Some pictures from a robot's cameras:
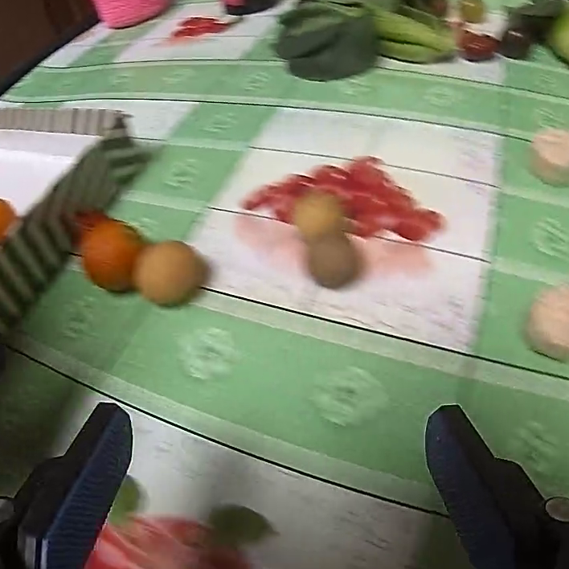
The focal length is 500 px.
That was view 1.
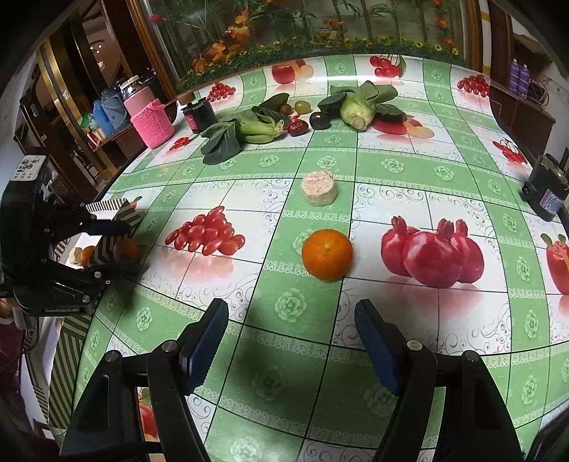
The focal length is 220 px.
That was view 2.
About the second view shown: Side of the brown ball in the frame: left.
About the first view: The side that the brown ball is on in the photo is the left.
